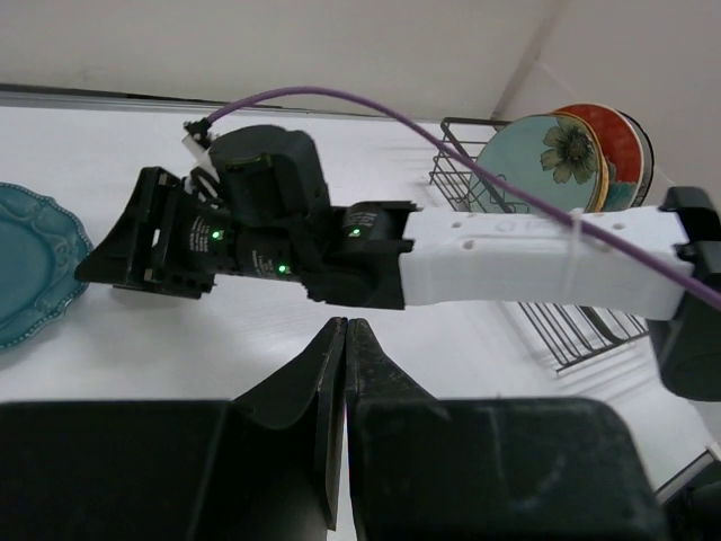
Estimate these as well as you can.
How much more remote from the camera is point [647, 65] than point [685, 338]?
18.6 inches

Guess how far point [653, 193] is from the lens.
30.6 inches

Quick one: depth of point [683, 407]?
24.4 inches

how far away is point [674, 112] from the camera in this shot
28.7 inches

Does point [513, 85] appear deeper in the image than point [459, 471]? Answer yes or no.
Yes

